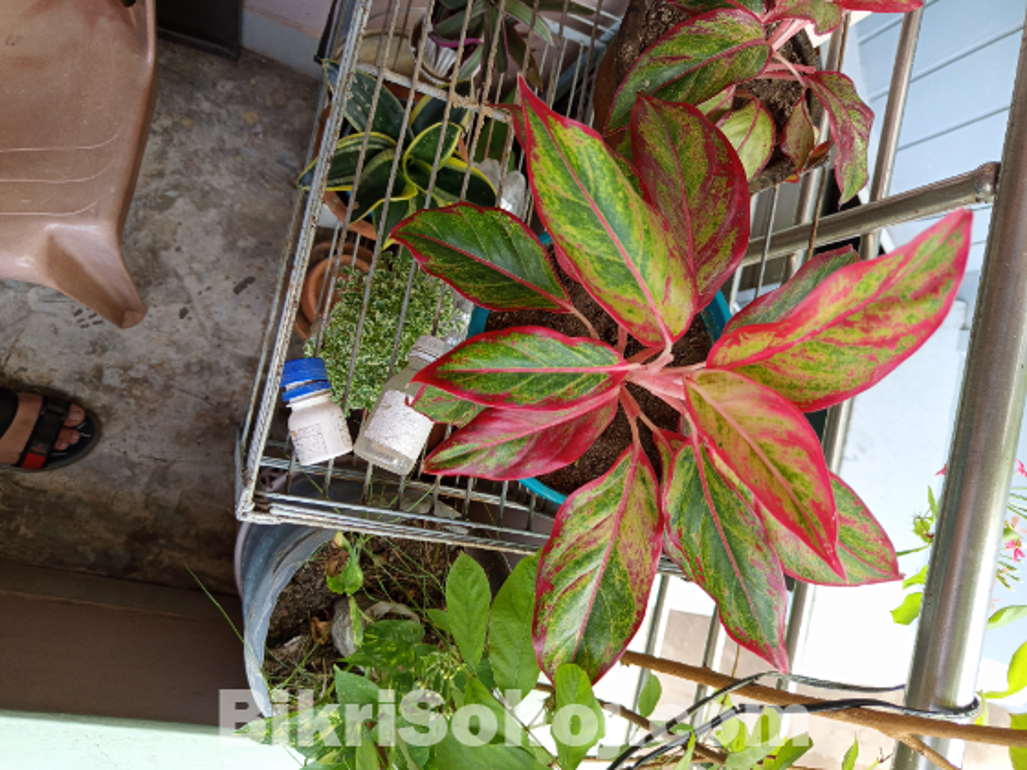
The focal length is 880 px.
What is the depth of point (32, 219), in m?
0.845
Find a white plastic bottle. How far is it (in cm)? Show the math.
Location: (398, 418)
Opposite edges: (380, 466), (426, 336)
Size in pixels = √((426 − 380)² + (466 − 336)²) = 138 px
Physical size ≈ 10.7 cm
Depth = focal length × physical size ÷ size in pixels = 880 × 10.7 ÷ 138 = 68.2 cm
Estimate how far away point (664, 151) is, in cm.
53.4
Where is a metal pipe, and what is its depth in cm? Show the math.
Location: (884, 213)
Opposite edges: (741, 261), (996, 178)
Size in pixels = √((996 − 741)² + (261 − 178)²) = 268 px
Physical size ≈ 19.4 cm
Depth = focal length × physical size ÷ size in pixels = 880 × 19.4 ÷ 268 = 63.7 cm
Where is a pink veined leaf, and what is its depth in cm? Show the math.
Location: (606, 228)
Opposite edges: (519, 81), (677, 338)
Size in pixels = √((677 − 519)² + (338 − 81)²) = 302 px
Physical size ≈ 16.5 cm
Depth = focal length × physical size ÷ size in pixels = 880 × 16.5 ÷ 302 = 48.1 cm
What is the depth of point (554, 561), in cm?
55.7
